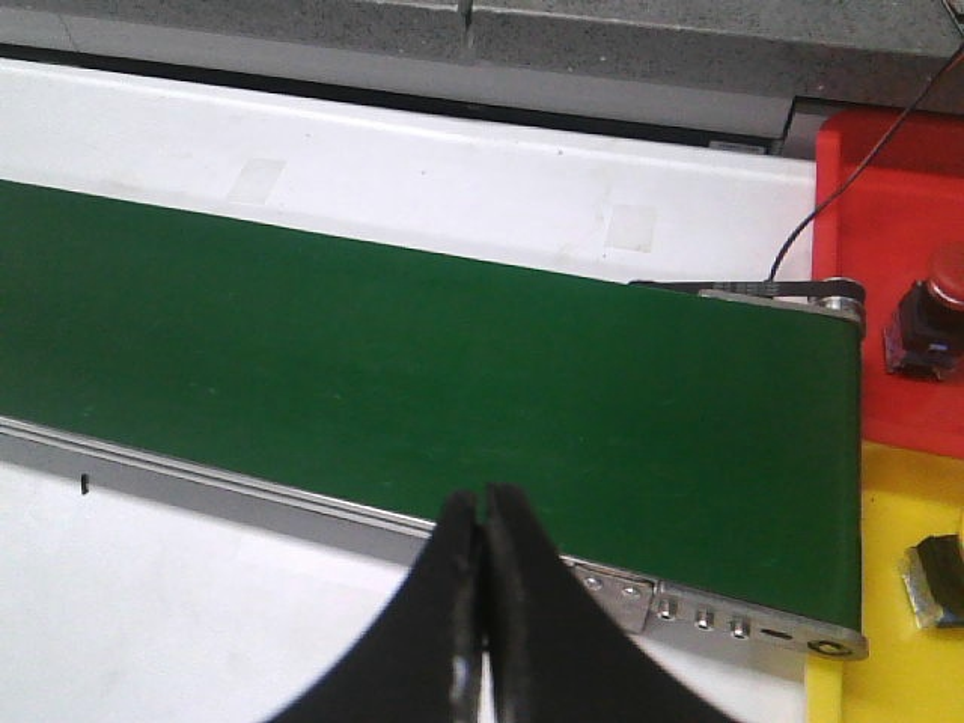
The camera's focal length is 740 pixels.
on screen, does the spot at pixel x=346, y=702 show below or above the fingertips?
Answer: Below.
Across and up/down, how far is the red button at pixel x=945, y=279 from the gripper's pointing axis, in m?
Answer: Right by 0.219 metres, down by 0.026 metres.
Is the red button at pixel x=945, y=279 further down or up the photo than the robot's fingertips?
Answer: Up.
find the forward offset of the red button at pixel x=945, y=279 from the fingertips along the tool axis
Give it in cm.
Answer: Roughly 25.0 centimetres.
